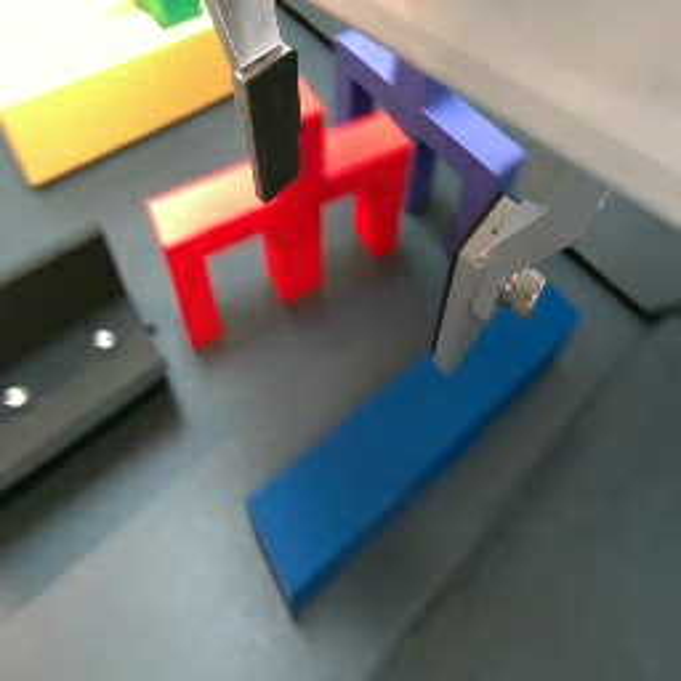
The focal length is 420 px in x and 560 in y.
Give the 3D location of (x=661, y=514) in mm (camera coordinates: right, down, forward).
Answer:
(139, 55, 174)

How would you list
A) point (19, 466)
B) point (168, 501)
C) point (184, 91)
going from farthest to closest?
point (184, 91), point (168, 501), point (19, 466)

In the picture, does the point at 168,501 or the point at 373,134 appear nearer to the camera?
the point at 168,501

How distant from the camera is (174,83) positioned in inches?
13.96

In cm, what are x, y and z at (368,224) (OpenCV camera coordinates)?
(2.5, -6.2, 29.6)

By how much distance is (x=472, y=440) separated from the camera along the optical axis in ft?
0.757

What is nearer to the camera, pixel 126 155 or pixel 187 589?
pixel 187 589

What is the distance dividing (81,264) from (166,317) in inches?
2.13

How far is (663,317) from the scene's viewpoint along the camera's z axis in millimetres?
278

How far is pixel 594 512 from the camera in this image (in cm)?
18.8

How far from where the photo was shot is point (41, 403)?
0.773ft

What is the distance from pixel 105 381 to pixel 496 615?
22.6 cm

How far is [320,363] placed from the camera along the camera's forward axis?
10.33 inches

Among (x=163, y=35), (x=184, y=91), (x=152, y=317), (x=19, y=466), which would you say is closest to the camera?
(x=19, y=466)

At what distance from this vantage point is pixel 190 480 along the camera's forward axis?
0.738 feet

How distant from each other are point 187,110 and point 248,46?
0.260 metres

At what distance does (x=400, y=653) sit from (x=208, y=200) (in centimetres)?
19.7

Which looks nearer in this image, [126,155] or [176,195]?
[176,195]

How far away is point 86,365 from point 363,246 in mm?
193

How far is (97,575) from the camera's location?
0.201 meters

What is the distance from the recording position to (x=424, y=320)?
28.0 centimetres

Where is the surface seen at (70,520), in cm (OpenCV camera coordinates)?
(-13.6, 7.0, 21.3)

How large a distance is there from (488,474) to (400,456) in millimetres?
68
